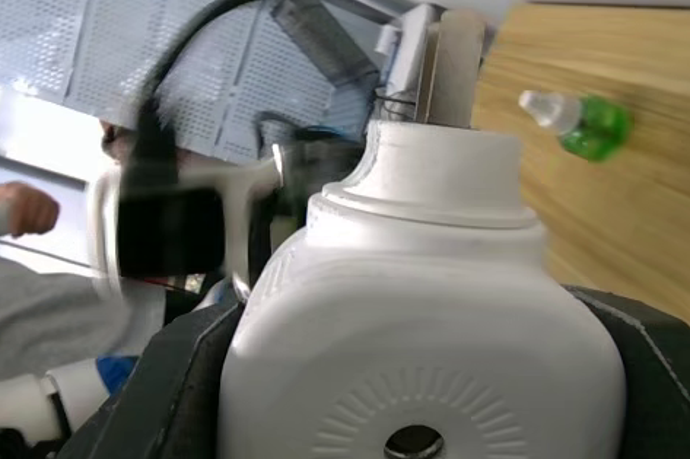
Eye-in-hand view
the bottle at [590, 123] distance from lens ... 41.9cm
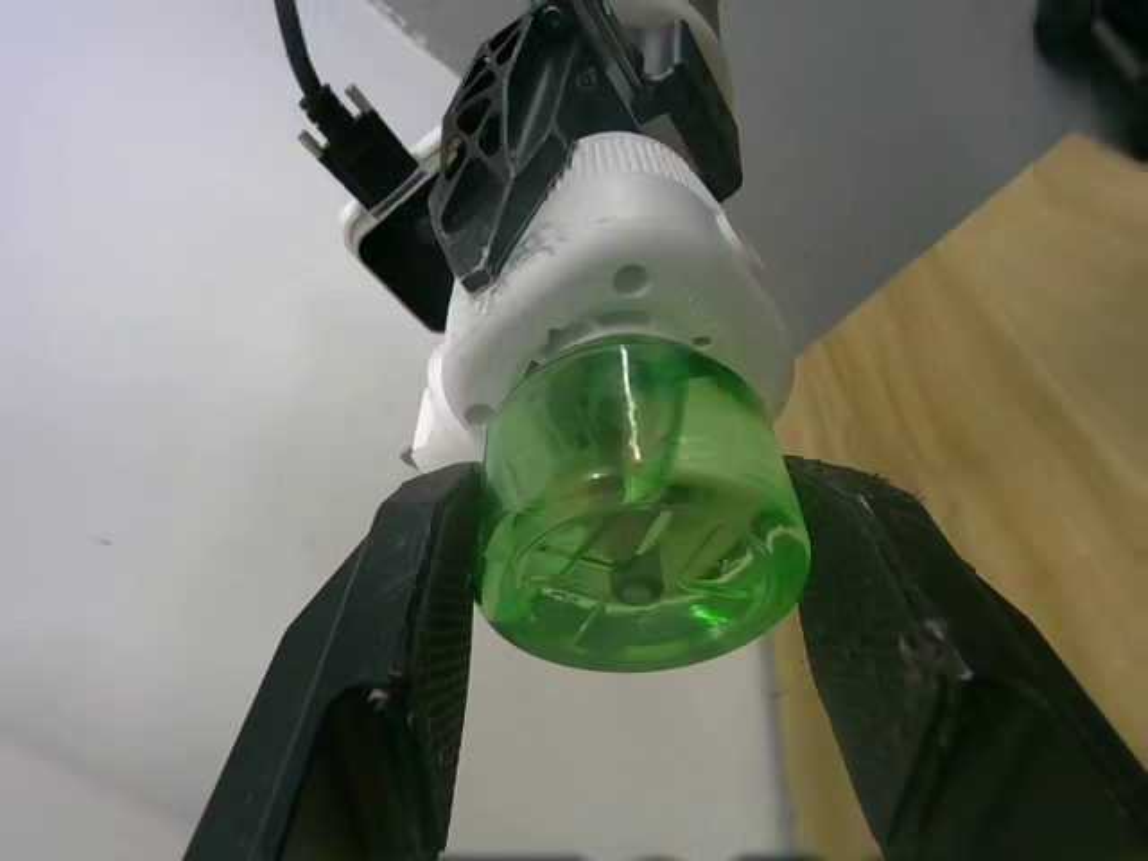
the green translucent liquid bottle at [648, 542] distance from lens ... 8.3cm
